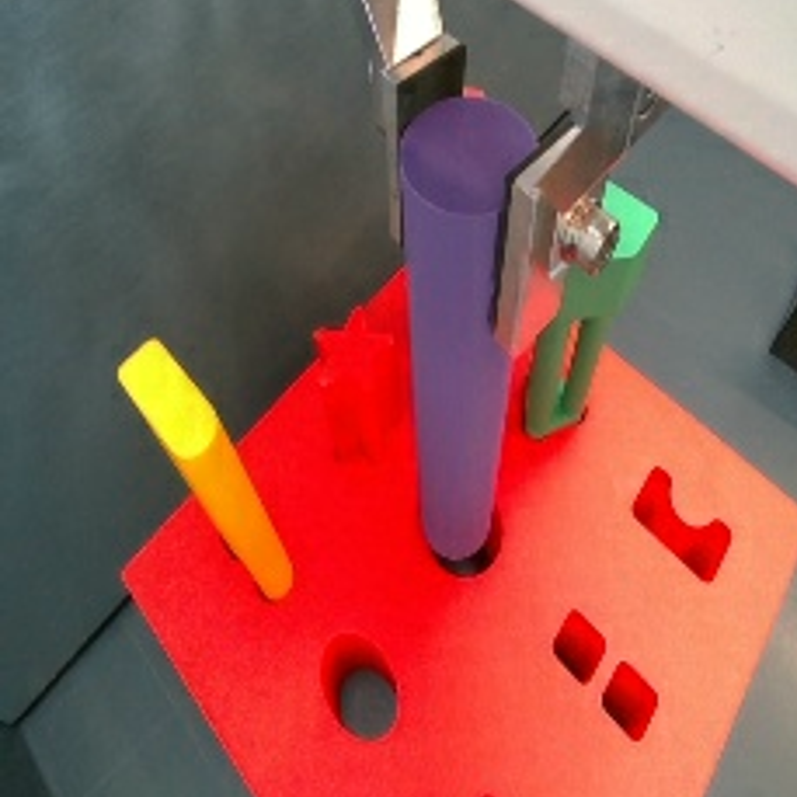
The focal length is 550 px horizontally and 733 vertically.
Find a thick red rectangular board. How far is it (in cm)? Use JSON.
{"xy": [506, 725], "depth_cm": 22.0}
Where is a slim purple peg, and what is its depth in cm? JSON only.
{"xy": [461, 158], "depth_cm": 12.9}
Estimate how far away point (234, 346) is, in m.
0.313
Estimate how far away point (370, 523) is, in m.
0.258
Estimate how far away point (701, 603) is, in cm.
24.0
